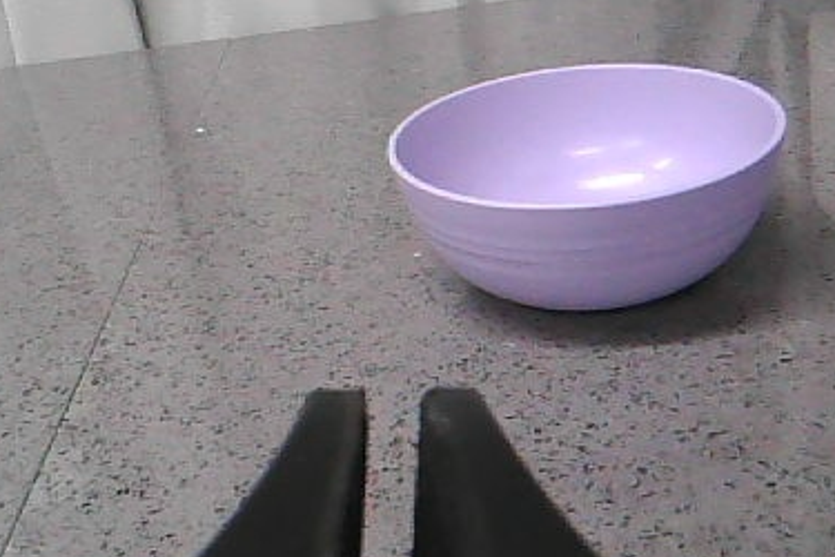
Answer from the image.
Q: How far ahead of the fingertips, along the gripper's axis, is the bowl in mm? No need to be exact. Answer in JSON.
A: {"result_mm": 299}
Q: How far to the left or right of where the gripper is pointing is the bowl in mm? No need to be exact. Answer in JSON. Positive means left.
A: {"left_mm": -72}
